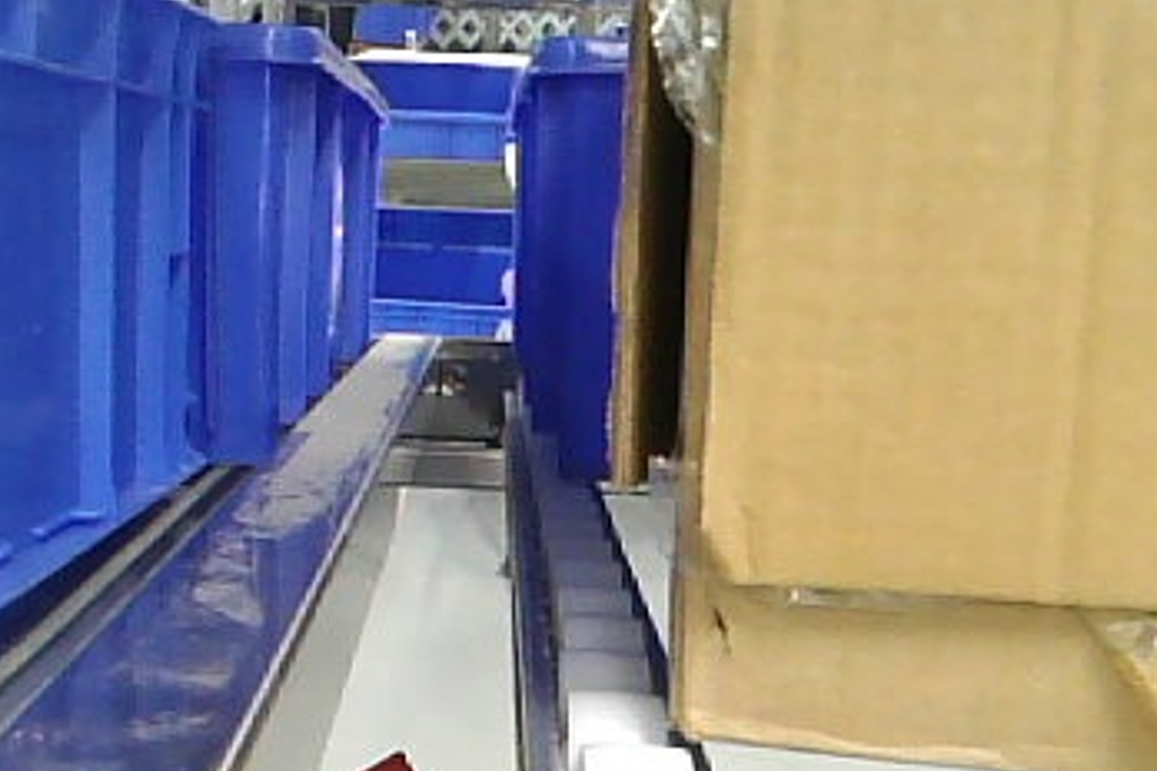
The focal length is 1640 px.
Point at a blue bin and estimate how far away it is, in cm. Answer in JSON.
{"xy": [566, 114], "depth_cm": 61.1}
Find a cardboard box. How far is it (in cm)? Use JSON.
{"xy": [1075, 307], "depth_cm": 29.4}
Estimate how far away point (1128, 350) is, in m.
0.294
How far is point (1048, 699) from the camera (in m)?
0.312
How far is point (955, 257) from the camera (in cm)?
29.6
